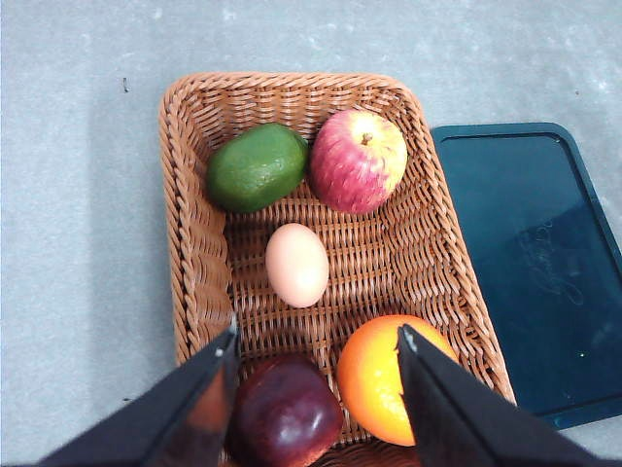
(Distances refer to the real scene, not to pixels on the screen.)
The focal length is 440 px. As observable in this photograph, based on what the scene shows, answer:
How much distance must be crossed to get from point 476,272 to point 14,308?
0.347 metres

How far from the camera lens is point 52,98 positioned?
0.360m

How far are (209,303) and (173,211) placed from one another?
62 mm

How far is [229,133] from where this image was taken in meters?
0.354

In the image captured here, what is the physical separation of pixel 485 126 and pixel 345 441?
316mm

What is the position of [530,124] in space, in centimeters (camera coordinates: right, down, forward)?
(20.9, -11.0, 44.9)

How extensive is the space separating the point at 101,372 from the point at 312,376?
14.6 centimetres

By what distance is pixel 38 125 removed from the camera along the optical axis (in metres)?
0.348

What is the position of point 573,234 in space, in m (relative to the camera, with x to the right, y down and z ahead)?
(0.232, 0.002, 0.412)

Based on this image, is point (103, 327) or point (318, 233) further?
point (318, 233)

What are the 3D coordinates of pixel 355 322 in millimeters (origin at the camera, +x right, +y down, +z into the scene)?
(24, 67, 332)

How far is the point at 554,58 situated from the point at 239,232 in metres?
0.418

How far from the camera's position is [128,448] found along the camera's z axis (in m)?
0.072

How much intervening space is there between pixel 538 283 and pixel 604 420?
0.384ft

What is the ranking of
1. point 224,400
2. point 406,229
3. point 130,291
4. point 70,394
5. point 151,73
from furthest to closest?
point 151,73
point 406,229
point 130,291
point 70,394
point 224,400

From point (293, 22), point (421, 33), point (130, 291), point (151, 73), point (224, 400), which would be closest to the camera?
point (224, 400)

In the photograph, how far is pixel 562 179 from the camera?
0.435m

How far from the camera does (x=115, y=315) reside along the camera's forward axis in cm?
30.8

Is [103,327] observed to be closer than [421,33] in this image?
Yes

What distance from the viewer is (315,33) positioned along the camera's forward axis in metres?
0.446

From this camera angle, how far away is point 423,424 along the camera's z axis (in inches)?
4.07

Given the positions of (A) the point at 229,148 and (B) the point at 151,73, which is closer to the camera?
(A) the point at 229,148

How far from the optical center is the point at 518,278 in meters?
0.382
